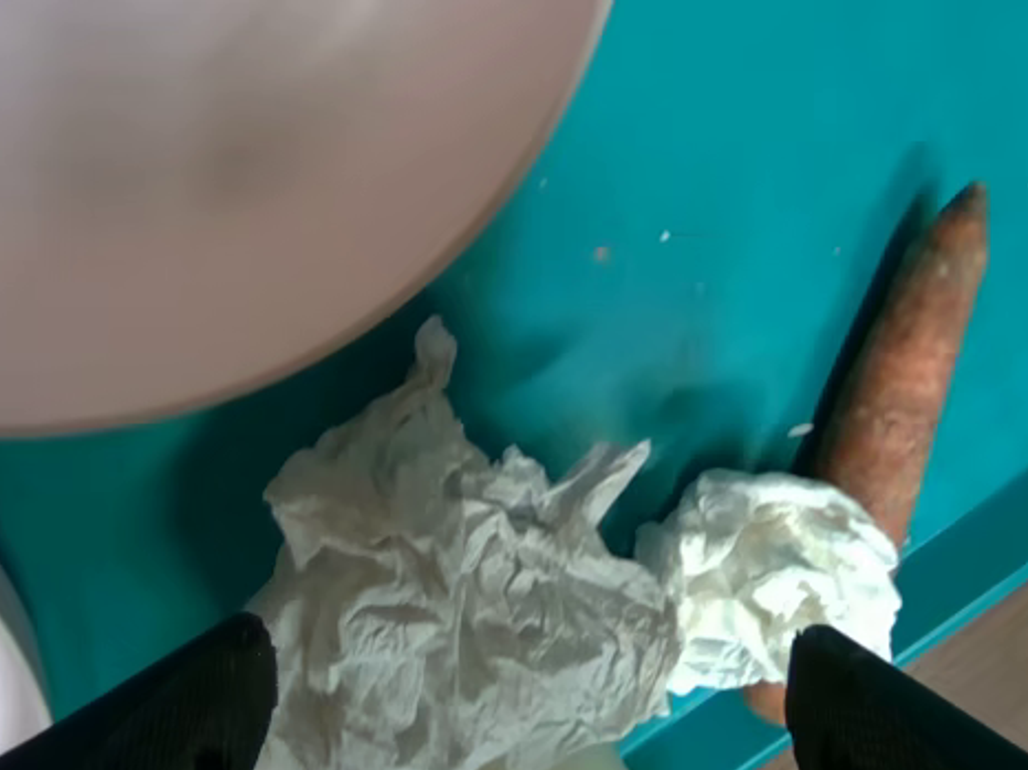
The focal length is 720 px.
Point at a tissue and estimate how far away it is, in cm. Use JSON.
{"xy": [768, 554], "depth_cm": 13.6}
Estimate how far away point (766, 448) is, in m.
0.160
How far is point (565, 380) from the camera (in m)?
0.140
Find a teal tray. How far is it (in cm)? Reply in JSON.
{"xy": [775, 122], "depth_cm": 12.8}
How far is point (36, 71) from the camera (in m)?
0.095
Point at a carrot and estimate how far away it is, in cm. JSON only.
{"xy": [872, 460], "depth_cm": 14.5}
